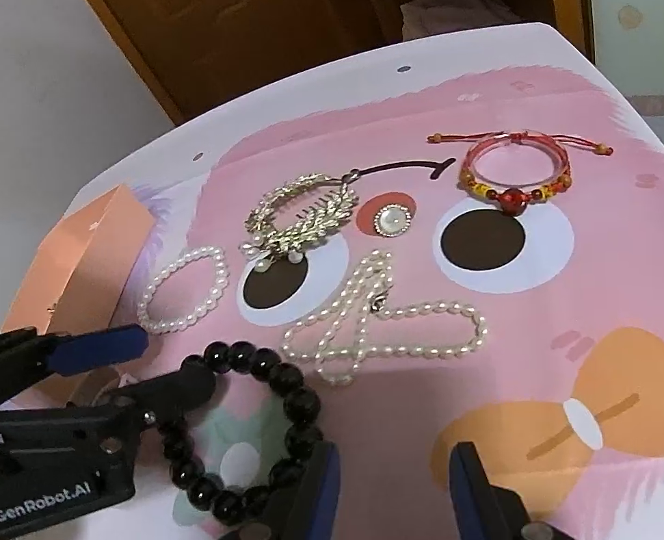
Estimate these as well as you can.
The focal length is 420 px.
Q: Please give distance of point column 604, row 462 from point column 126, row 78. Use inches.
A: The actual distance between point column 604, row 462 and point column 126, row 78 is close to 65.3 in.
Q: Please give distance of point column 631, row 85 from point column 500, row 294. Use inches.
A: The actual distance between point column 631, row 85 and point column 500, row 294 is close to 32.5 in.
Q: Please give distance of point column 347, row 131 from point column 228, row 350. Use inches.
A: The actual distance between point column 347, row 131 and point column 228, row 350 is close to 7.5 in.
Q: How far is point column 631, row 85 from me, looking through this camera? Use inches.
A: From the lens, point column 631, row 85 is about 25.4 in away.
